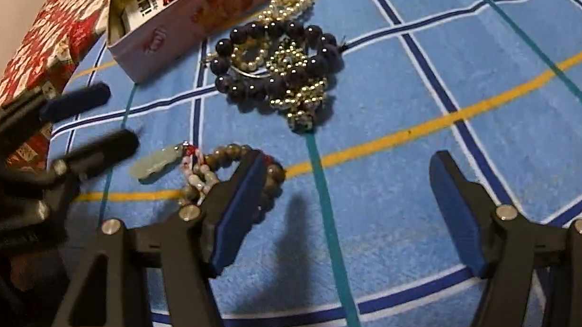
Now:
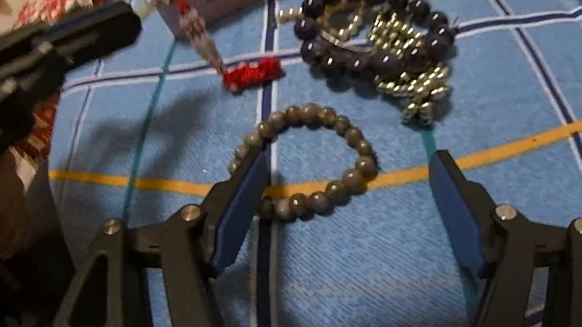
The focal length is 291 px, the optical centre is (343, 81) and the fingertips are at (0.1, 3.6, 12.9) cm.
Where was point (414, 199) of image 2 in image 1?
[296, 189]
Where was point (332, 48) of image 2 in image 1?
[242, 78]
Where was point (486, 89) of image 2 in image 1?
[367, 94]
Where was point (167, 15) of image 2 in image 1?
[126, 66]
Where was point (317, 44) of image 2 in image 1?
[227, 76]
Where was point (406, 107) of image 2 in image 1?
[289, 117]
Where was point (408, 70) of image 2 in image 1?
[292, 88]
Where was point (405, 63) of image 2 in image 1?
[288, 82]
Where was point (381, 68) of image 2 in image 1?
[269, 89]
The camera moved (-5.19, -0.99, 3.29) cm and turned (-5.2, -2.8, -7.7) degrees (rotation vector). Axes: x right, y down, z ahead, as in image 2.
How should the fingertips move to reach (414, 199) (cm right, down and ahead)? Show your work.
Same point in image 1: (296, 189)
Lens distortion: too large to triangulate
Depth by eye: about 10.9 cm
Right of the camera: about 2.9 cm
Down from the camera: about 4.8 cm
Offset = (right, down, depth) - fingertips = (2.9, 4.8, 10.9) - (0.1, 3.6, 12.9) = (2.8, 1.2, -2.0) cm
Between the fingers? maybe
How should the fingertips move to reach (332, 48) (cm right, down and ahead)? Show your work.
Same point in image 1: (242, 78)
Lens distortion: too large to triangulate
Depth by eye: about 14.8 cm
Right of the camera = (x - centre x) * depth / focal length = (332 - 343) * 14.8 / 291 = -0.6 cm
Down from the camera = (y - centre y) * depth / focal length = (48 - 81) * 14.8 / 291 = -1.7 cm
Offset = (right, down, depth) - fingertips = (-0.6, -1.7, 14.8) - (0.1, 3.6, 12.9) = (-0.7, -5.3, 1.9) cm
Between the fingers? no
